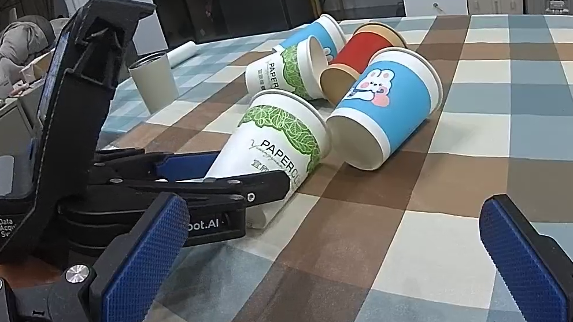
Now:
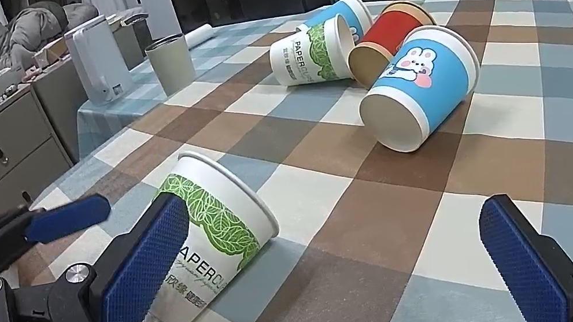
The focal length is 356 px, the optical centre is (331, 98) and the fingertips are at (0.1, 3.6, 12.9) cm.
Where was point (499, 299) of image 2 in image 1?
[452, 312]
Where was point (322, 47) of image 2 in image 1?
[294, 68]
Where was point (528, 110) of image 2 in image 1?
[494, 127]
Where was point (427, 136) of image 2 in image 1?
[388, 155]
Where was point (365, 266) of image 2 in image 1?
[325, 281]
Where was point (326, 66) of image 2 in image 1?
[299, 87]
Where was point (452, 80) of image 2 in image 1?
[412, 99]
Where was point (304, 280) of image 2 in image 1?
[269, 293]
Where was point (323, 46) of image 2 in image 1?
[296, 67]
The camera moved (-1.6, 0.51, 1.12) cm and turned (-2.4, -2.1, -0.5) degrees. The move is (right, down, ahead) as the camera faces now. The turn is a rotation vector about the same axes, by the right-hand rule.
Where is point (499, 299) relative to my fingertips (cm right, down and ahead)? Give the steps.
Match in image 1: (452, 312)
Lens distortion: too large to triangulate
Estimated depth ≈ 14.5 cm
Right of the camera ≈ 8.5 cm
Down from the camera ≈ 10.2 cm
Offset = (right, down, depth) − fingertips = (8.5, 10.2, 14.5) − (0.1, 3.6, 12.9) = (8.4, 6.6, 1.6) cm
Between the fingers? no
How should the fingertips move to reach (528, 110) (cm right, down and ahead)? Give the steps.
Match in image 1: (494, 127)
Lens distortion: too large to triangulate
Estimated depth ≈ 28.0 cm
Right of the camera ≈ 17.3 cm
Down from the camera ≈ 1.0 cm
Offset = (right, down, depth) − fingertips = (17.3, 1.0, 28.0) − (0.1, 3.6, 12.9) = (17.2, -2.6, 15.1) cm
Between the fingers? no
